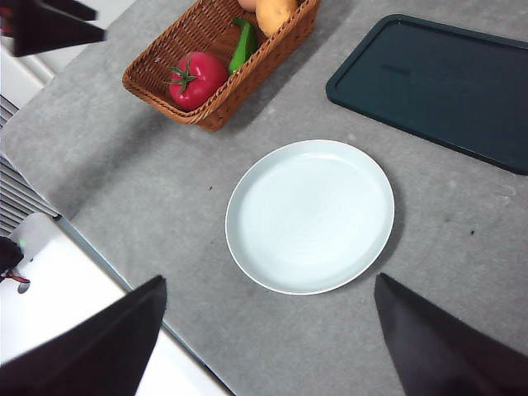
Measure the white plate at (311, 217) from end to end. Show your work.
True size ≈ 18.3 cm
Opposite edges: (225, 217), (393, 217)
Size in the image = 393 - 225 = 168 px
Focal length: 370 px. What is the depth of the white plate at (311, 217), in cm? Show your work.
Distance = focal length · true size / size in the image = 370 · 18.3 / 168 = 40.3 cm
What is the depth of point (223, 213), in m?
0.453
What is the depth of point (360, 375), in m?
0.325
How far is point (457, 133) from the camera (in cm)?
40.1
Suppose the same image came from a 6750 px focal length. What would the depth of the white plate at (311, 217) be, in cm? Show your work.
Distance = focal length · true size / size in the image = 6750 · 18.3 / 168 = 735.3 cm
